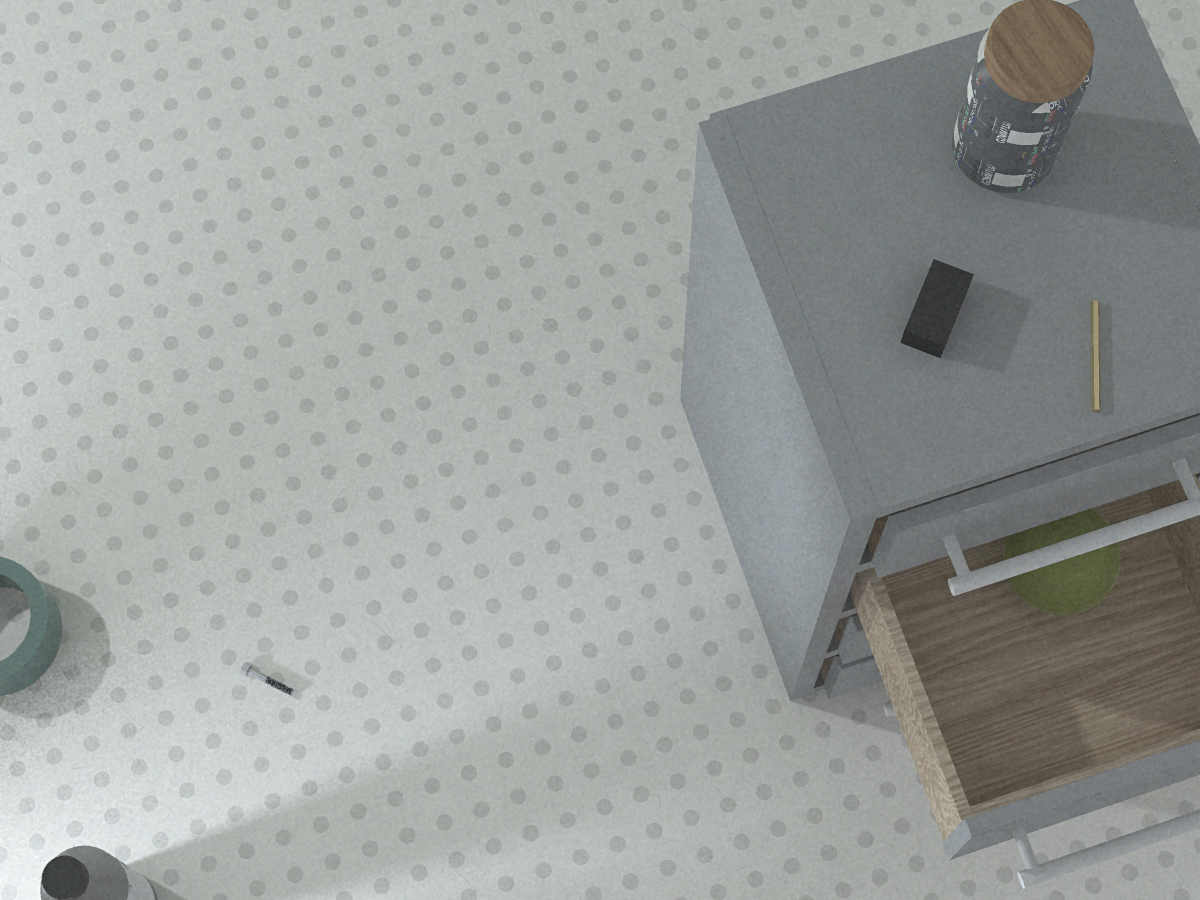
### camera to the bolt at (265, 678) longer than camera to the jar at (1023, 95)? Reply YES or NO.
YES.

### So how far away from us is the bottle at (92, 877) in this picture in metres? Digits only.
1.58

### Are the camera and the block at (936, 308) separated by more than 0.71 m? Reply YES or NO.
YES.

